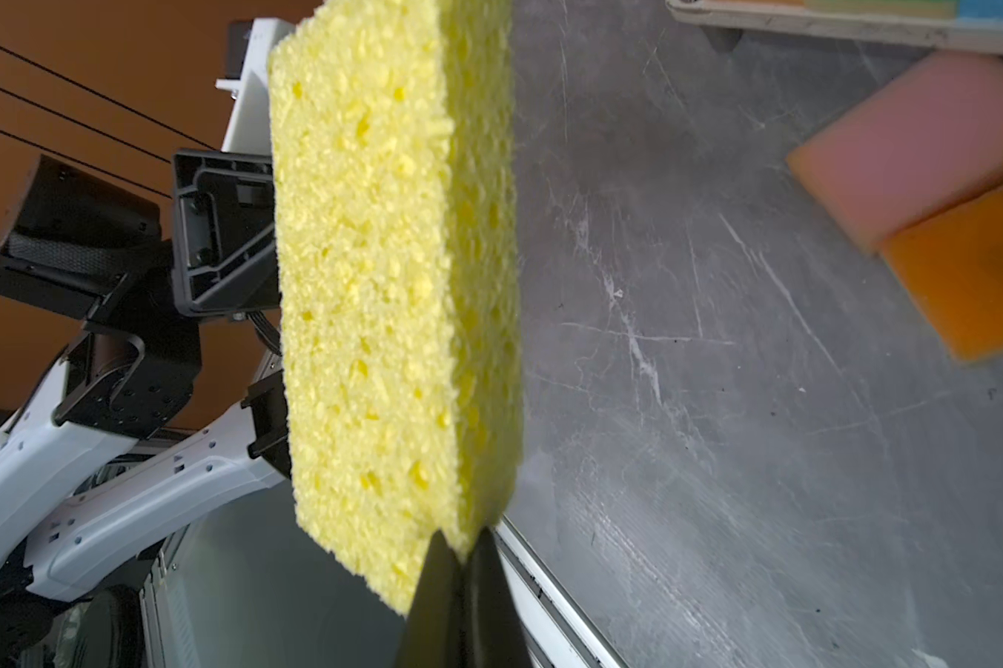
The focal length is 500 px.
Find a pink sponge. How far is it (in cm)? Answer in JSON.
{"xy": [961, 124], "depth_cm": 26.4}
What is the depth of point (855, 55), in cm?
33.5
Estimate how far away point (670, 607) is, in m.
0.32
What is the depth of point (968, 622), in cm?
23.5
